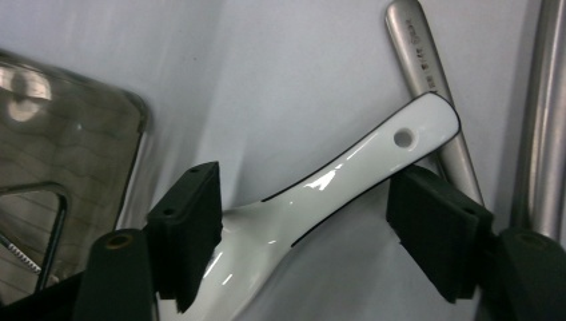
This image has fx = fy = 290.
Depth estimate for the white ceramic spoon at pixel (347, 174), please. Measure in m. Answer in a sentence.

Measured from the camera, the white ceramic spoon at pixel (347, 174) is 0.093 metres away.

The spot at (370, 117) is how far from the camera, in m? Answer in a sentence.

In camera coordinates, the spot at (370, 117) has a depth of 0.106 metres.

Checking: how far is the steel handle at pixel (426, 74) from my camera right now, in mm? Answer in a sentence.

The distance between the lens and the steel handle at pixel (426, 74) is 101 millimetres.

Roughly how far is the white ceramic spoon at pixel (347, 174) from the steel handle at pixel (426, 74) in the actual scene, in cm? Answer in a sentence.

The 3D distance between the white ceramic spoon at pixel (347, 174) and the steel handle at pixel (426, 74) comes to 4.6 centimetres.

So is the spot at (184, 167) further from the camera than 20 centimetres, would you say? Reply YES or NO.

NO.

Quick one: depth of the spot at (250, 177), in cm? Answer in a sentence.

Along the camera's viewing axis, the spot at (250, 177) is 11.5 centimetres out.

